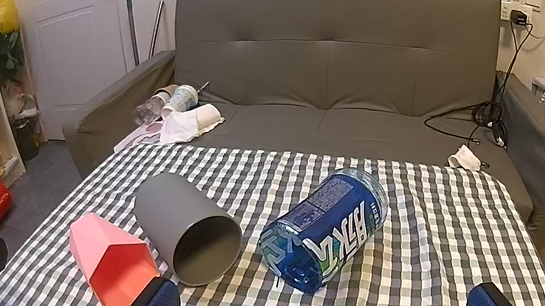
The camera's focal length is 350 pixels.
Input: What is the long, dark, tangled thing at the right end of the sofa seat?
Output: A black cable
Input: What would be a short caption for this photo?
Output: Three containers lying in front of a sofa
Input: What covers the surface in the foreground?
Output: A black and white checkered cloth
Input: how big is the blue printed cup at column 325, row 235 lengthwise
Measure in centimeters.
Output: 12.2
Input: I'd like the distance from the camera to the blue printed cup at column 325, row 235. Measure in centimeters.
Output: 25.6
